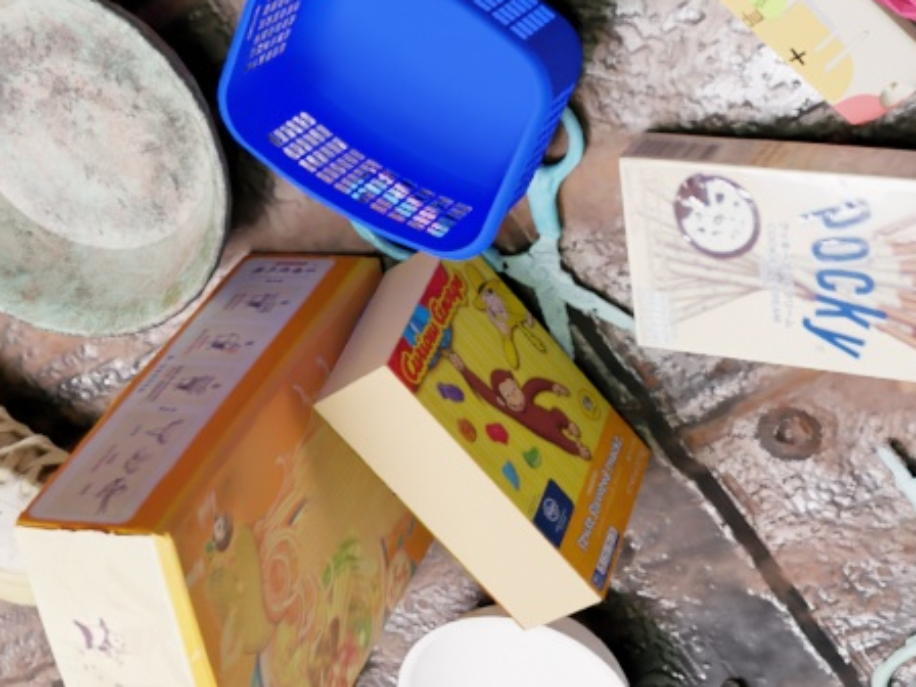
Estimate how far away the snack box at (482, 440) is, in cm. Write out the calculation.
Edge pixels: (368, 304), (614, 567)
Actual size ≈ 14.0 cm
Size in pixels = √((614 − 368)² + (567 − 304)²) = 360 px
Focal length ≈ 1880 px
Distance from the camera = focal length × actual size / size in pixels = 1880 × 14.0 / 360 = 73.1 cm
